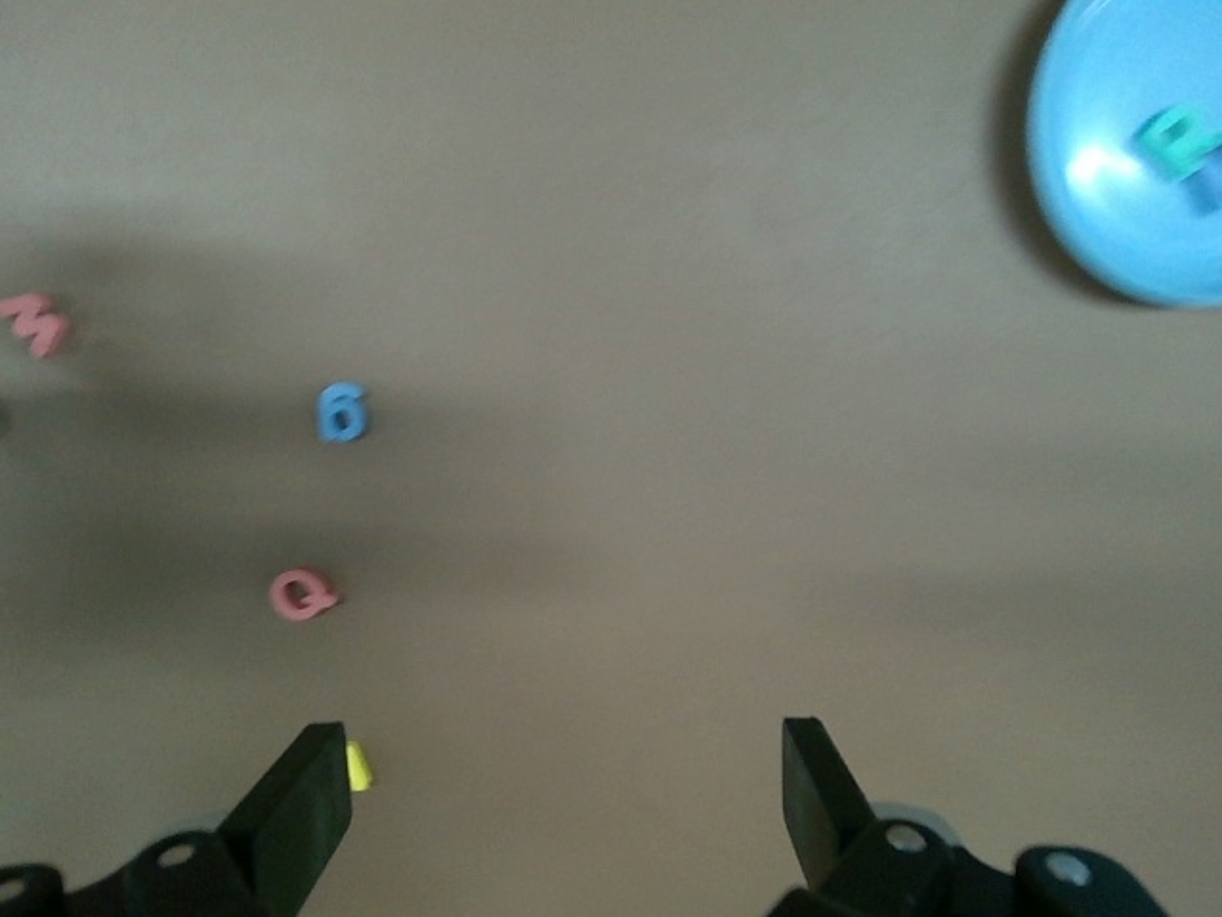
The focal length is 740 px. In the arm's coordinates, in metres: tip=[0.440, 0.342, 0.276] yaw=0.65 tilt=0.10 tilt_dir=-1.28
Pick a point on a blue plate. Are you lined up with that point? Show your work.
Blue plate: pixel (1127, 94)
Where the gripper would land: (608, 464)
Gap right in the picture ≈ 0.272 m
Gap up in the picture ≈ 0.195 m
Picture right, in the arm's axes = (cos(yaw), sin(yaw)) = (cos(0.65), sin(0.65)) = (0.796, 0.605)
Picture up, in the arm's axes = (-sin(yaw), cos(yaw)) = (-0.605, 0.796)
Move = gap right × picture right + gap up × picture up = 0.272 × (0.796, 0.605) + 0.195 × (-0.605, 0.796) = (0.099, 0.320) m
Target = tip + move = (0.440, 0.342) + (0.099, 0.320) = (0.539, 0.662) m
Length of the move = √(0.099² + 0.320²) = 0.335 m
Lined up (within 0.02 m)? 0.335 ≥ 0.02, so no
